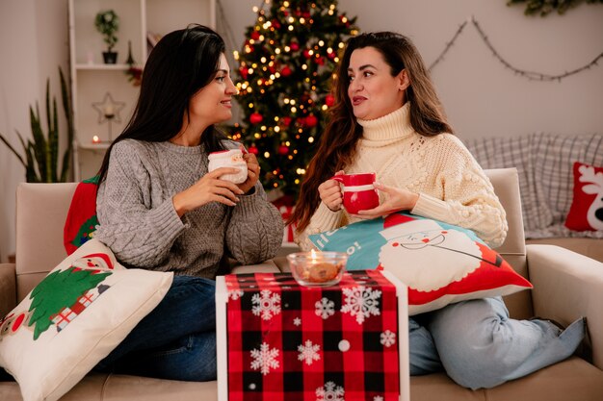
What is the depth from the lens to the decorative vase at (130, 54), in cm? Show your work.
Edge pixels: (130, 40), (130, 66)
Actual span parallel to the image plane ≈ 16.5 cm
Span in the image = 66 − 40 = 26 px
Focal length ≈ 710 px
Distance from the camera = focal length × actual span ÷ span in the image = 710 × 16.5 ÷ 26 = 450.6 cm
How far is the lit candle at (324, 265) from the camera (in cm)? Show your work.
Edge pixels: (321, 251), (321, 284)
Actual span parallel to the image plane ≈ 6.3 cm
Span in the image = 284 − 251 = 33 px
Distance from the camera = focal length × actual span ÷ span in the image = 710 × 6.3 ÷ 33 = 135.5 cm
